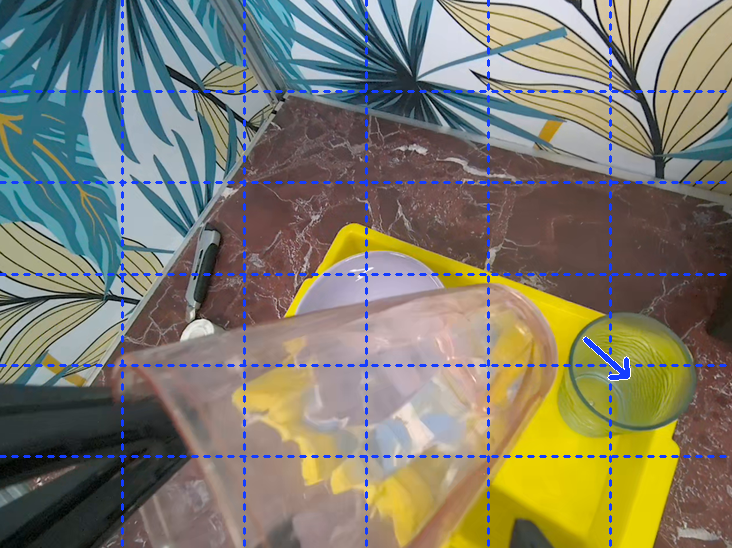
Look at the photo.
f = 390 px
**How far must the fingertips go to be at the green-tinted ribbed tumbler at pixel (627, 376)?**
35.8 centimetres

